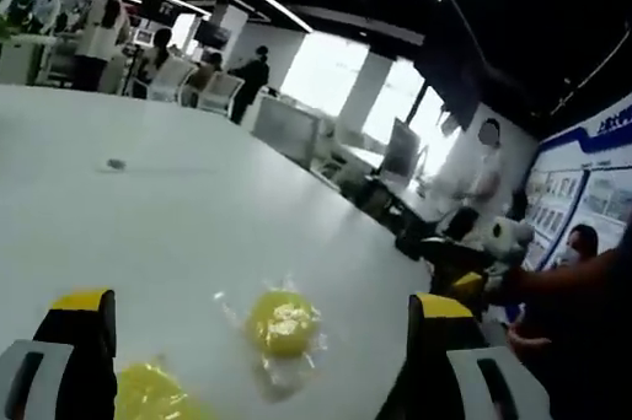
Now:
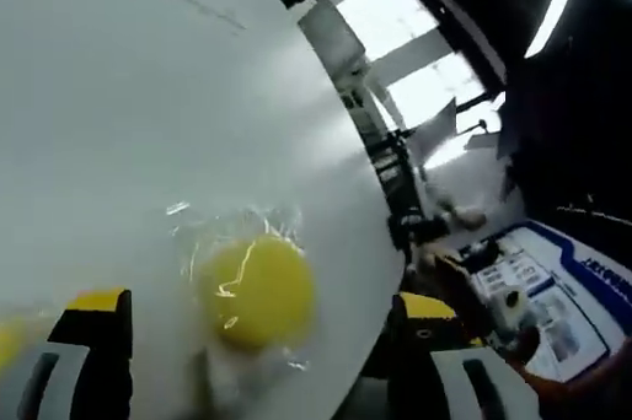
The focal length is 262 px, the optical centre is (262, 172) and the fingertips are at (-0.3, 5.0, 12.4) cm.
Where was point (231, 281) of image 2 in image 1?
[268, 318]
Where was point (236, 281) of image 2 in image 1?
[271, 317]
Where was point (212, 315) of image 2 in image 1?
[261, 344]
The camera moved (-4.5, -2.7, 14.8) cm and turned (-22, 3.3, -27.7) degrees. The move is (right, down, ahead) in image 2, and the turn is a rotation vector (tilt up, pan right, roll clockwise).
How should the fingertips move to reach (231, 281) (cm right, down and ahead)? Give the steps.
In image 1: (268, 318)
Lens distortion: too large to triangulate
Depth by eye ≈ 14.9 cm
Right of the camera ≈ -1.9 cm
Down from the camera ≈ 6.7 cm
From the fingertips = (right, down, depth) - fingertips = (-1.9, 6.7, 14.9) - (-0.3, 5.0, 12.4) = (-1.6, 1.7, 2.5) cm
Between the fingers? no
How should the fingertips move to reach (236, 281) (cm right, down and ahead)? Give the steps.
In image 1: (271, 317)
Lens distortion: too large to triangulate
Depth by eye ≈ 15.0 cm
Right of the camera ≈ -1.6 cm
Down from the camera ≈ 6.7 cm
From the fingertips = (right, down, depth) - fingertips = (-1.6, 6.7, 15.0) - (-0.3, 5.0, 12.4) = (-1.3, 1.7, 2.6) cm
Between the fingers? no
